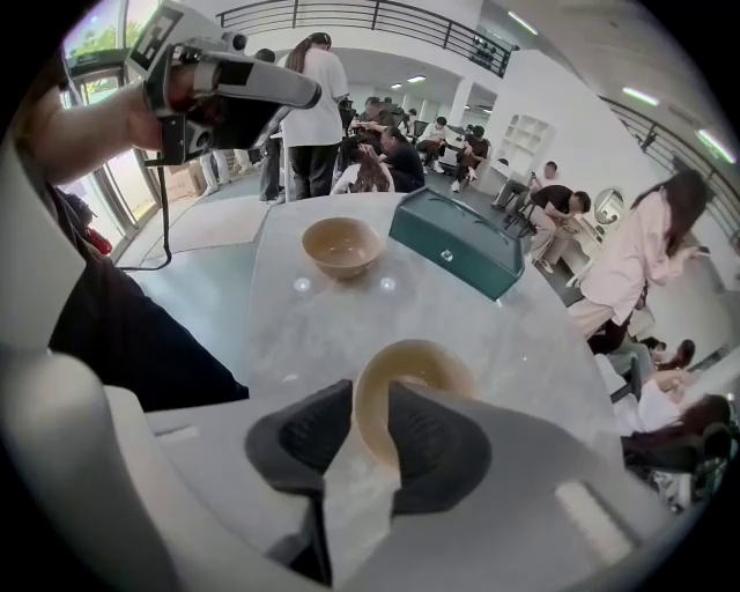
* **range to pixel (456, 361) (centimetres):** 16.7
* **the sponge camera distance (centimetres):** Not in this picture.
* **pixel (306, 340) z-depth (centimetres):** 20.9
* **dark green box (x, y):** (457, 244)
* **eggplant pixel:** No eggplant in view.
